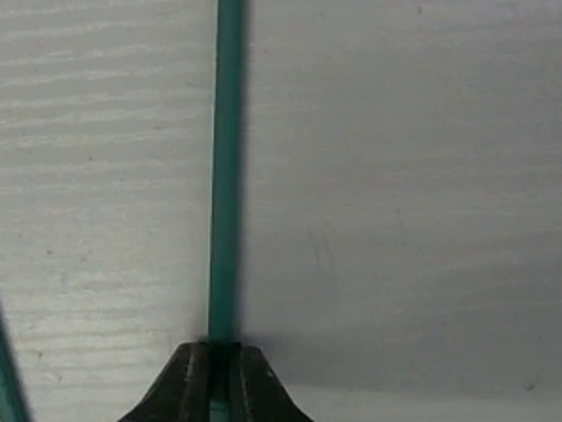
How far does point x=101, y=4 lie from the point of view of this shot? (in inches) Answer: approximately 5.1 in
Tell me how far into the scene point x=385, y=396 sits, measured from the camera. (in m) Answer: approximately 0.150 m
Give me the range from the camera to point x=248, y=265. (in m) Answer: approximately 0.143 m
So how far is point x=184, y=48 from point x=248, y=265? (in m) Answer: approximately 0.042 m
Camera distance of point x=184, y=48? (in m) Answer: approximately 0.131 m
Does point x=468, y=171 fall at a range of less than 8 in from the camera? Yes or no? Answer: yes
